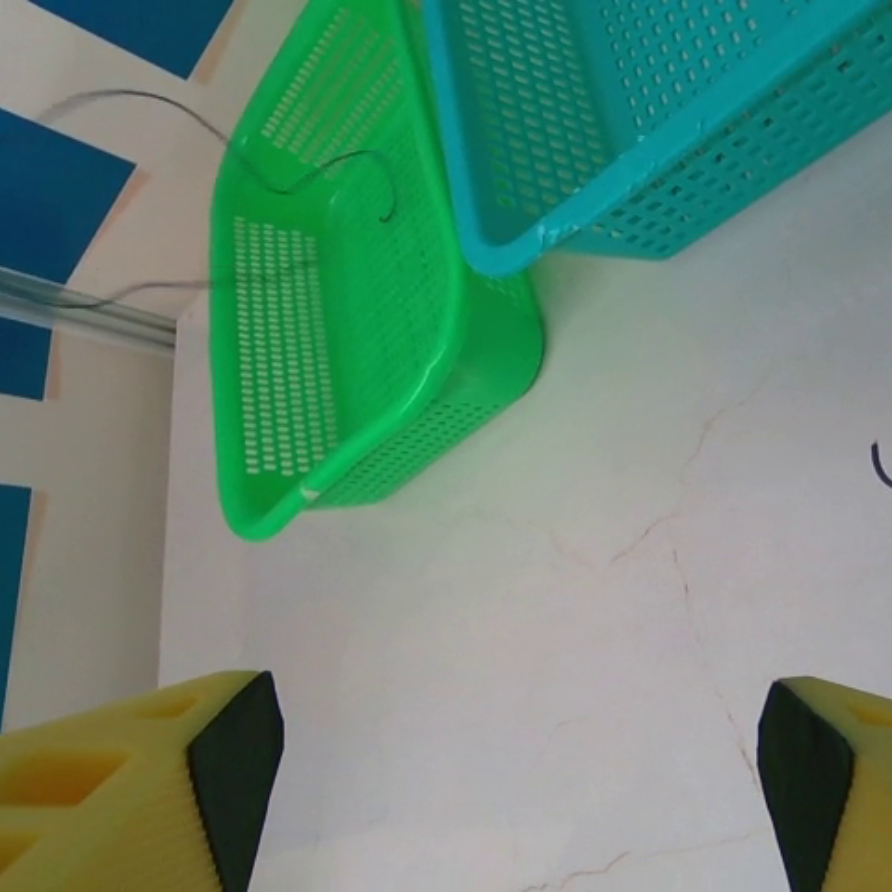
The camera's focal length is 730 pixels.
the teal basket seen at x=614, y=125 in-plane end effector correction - Right by 53 millimetres; up by 50 millimetres.
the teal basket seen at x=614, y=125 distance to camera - 407 millimetres.
